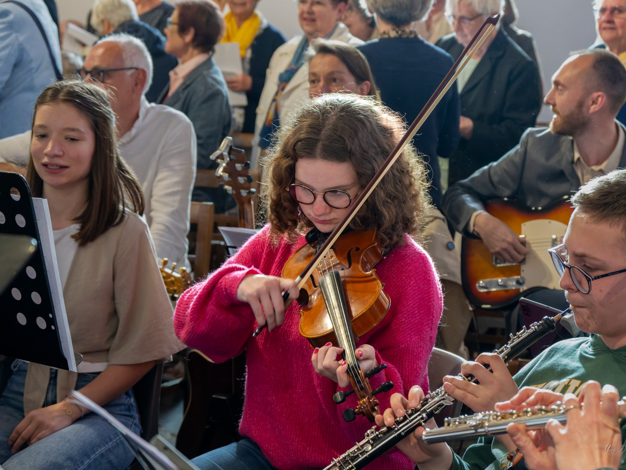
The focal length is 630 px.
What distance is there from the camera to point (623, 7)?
107 inches

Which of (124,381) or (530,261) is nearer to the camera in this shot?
(124,381)

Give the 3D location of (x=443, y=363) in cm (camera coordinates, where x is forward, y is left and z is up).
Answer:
(149, -31, -30)

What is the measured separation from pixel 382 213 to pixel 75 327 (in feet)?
2.72

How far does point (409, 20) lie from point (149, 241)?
6.19ft

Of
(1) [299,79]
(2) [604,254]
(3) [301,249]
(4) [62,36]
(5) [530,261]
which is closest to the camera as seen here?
(2) [604,254]

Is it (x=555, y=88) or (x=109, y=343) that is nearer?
(x=109, y=343)

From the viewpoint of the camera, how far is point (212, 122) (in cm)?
361

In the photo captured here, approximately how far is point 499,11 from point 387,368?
2.26 meters

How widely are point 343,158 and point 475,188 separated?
5.33 feet

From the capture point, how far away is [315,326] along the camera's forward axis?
4.15 ft

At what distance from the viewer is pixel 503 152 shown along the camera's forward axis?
2.91 meters

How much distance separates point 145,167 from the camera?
2.93 metres

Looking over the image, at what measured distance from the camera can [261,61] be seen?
3951 mm

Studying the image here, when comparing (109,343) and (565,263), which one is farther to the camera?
(109,343)

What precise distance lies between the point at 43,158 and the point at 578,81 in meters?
2.09

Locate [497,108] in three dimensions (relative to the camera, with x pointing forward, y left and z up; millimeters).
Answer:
(2946, -857, 586)

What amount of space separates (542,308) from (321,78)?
5.97 feet

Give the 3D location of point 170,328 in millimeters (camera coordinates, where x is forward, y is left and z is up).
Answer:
(1646, 371, -244)

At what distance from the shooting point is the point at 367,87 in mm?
2894

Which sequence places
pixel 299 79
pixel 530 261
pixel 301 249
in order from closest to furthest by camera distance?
1. pixel 301 249
2. pixel 530 261
3. pixel 299 79

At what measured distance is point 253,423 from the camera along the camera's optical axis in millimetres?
1421

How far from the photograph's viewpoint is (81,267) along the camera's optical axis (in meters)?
1.62
